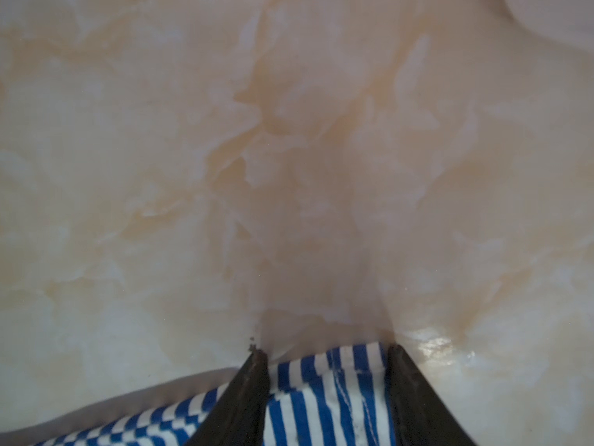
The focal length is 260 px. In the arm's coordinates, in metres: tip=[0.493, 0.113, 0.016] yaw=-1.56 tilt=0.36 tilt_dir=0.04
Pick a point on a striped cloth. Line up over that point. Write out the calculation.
Striped cloth: pixel (328, 412)
Where the gripper would land: (331, 366)
Gap right in the image: about 0.000 m
Gap up in the image: about -0.012 m
Image right, in the arm's axes = (cos(yaw), sin(yaw)) = (cos(-1.56), sin(-1.56)) = (0.011, -1.000)
Image up, in the arm's axes = (-sin(yaw), cos(yaw)) = (1.000, 0.011)
Move = gap right * image right + gap up * image up = 0.000 * (0.011, -1.000) + (-0.012) * (1.000, 0.011) = (-0.012, 0.000) m
Target = tip + move = (0.493, 0.113) + (-0.012, 0.000) = (0.481, 0.113) m
Distance to move = sqrt((-0.012)^2 + 0.000^2) = 0.012 m
Already lined up (within 0.02 m)? 0.012 < 0.02, so yes
